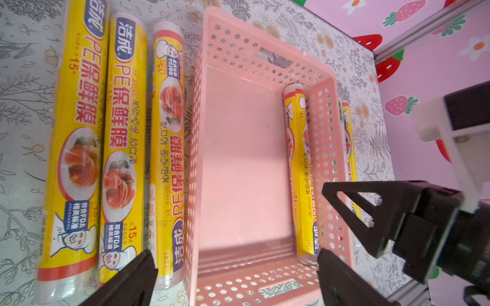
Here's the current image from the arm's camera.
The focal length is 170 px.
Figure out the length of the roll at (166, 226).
about 300 mm
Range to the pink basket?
about 260 mm
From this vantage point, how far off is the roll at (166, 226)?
about 190 mm
